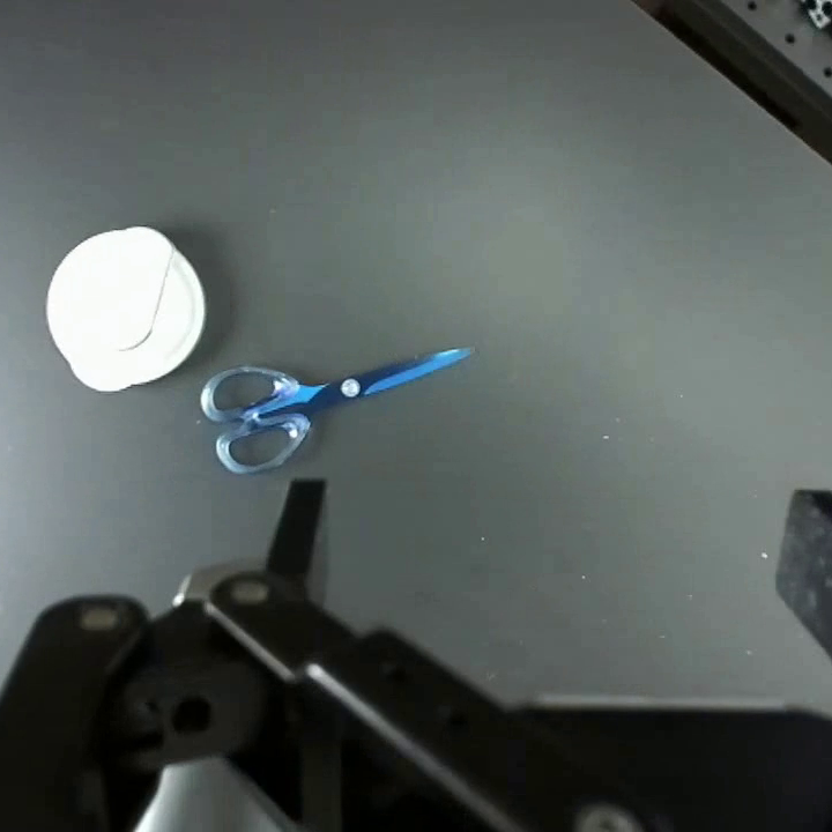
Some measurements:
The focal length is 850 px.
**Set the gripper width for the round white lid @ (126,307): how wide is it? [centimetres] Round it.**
9 centimetres.

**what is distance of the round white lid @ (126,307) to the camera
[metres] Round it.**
0.48 metres.

